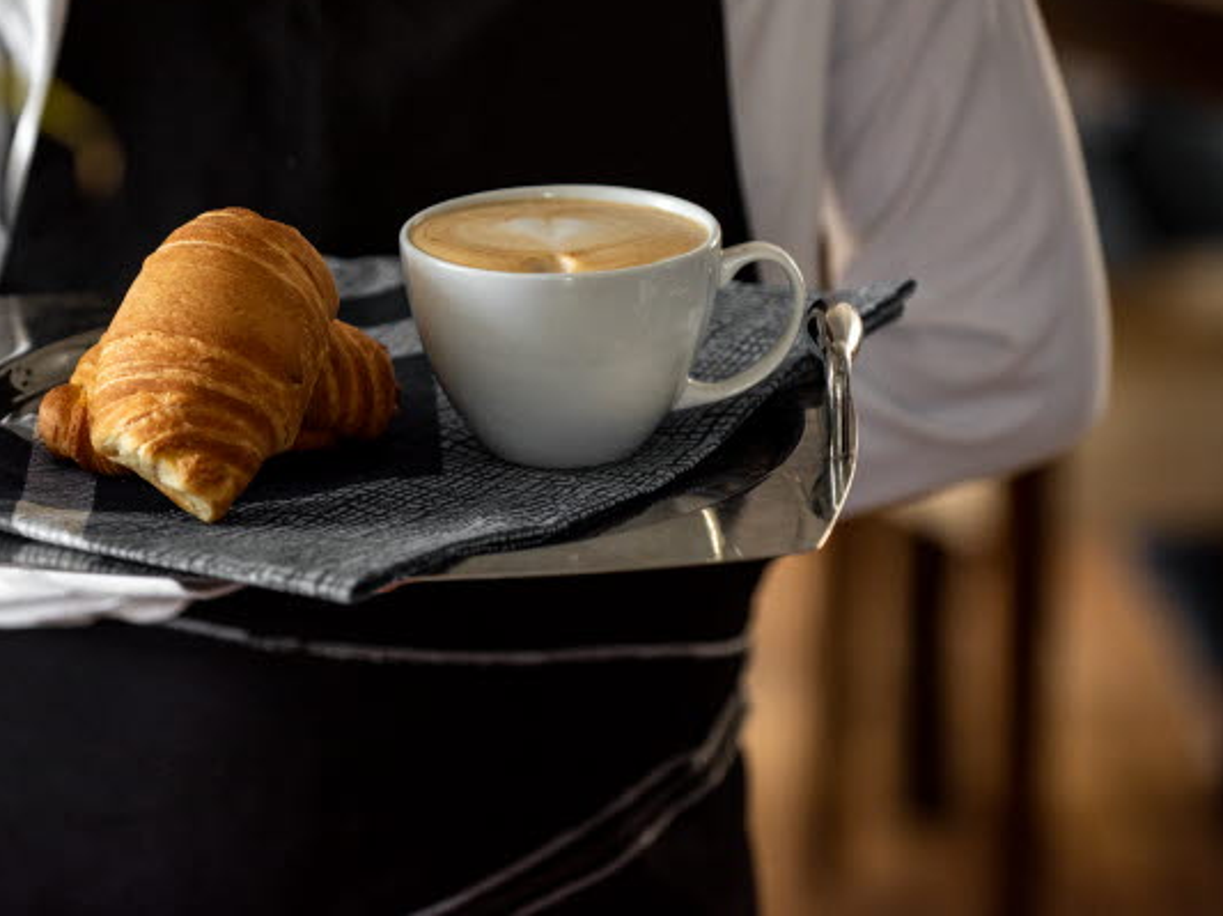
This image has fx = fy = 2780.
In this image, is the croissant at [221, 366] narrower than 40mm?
No.
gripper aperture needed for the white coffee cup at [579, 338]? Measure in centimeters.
9.0cm.
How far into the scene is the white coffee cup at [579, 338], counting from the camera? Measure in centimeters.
88.6cm.
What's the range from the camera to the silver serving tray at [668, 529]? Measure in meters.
0.858m.
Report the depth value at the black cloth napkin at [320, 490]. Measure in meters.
0.892m.
